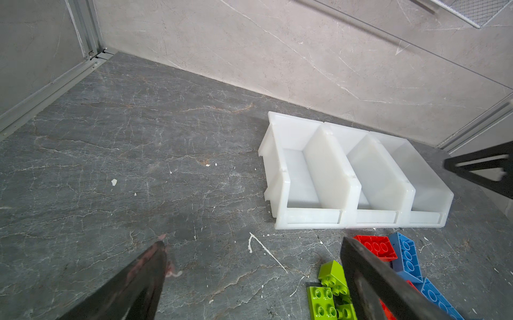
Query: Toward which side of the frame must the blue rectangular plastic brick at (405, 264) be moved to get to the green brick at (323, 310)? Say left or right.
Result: left
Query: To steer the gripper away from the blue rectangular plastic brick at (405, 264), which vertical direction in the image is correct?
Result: up
